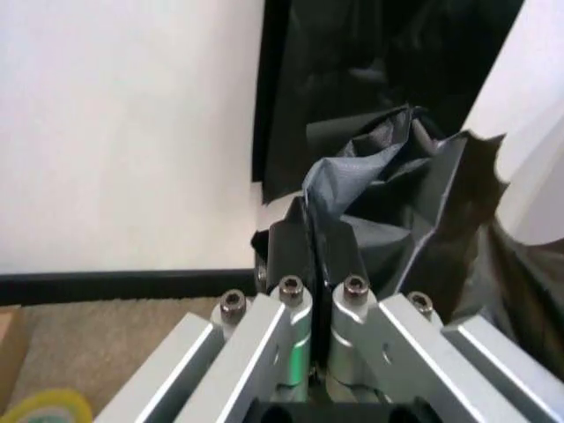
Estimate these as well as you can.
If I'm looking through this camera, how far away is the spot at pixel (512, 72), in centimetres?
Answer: 49.5 cm
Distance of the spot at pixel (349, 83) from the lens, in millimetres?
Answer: 383 mm
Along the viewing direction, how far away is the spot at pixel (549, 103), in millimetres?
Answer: 543 mm
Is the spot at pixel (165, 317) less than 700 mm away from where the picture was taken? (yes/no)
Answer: yes
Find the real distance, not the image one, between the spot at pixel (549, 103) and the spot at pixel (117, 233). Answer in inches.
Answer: 31.6 in
